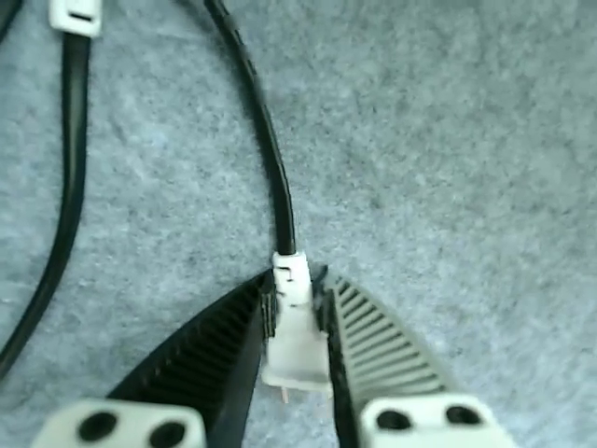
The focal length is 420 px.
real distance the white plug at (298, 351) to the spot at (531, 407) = 0.11 m
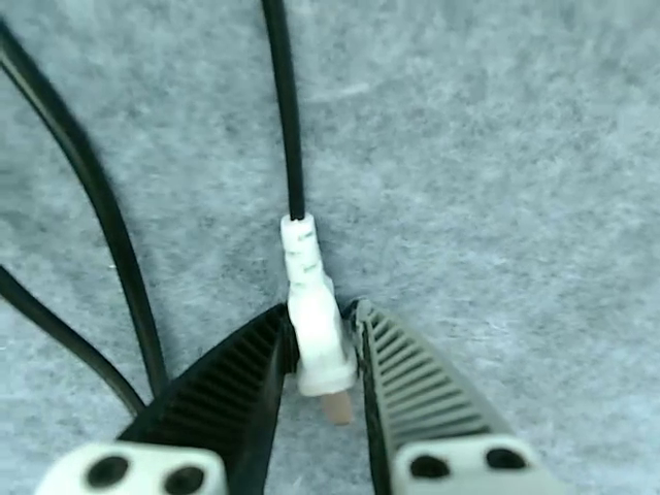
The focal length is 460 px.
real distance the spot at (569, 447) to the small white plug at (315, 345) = 0.12 m
